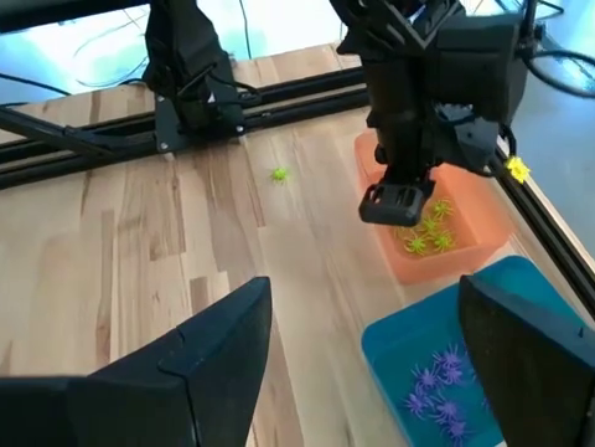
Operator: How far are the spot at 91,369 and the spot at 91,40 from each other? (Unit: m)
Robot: Approximately 2.468 metres.
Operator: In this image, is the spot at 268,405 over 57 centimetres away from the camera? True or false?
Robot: False.
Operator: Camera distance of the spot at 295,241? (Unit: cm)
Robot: Depth: 49.1 centimetres.
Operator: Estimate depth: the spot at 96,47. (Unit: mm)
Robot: I'd estimate 2323 millimetres.
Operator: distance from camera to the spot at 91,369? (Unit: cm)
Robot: About 42.9 centimetres.
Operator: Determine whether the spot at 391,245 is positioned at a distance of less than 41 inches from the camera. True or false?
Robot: True.
